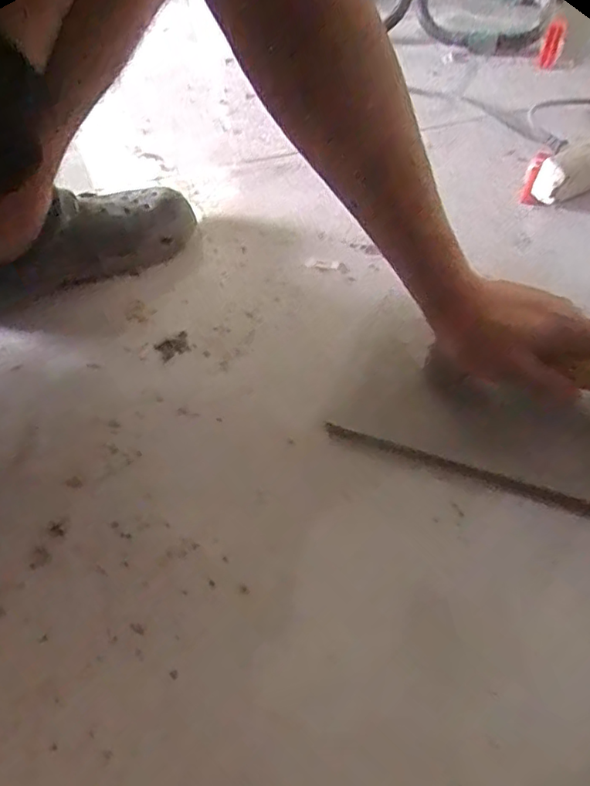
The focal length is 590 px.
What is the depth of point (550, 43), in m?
0.790
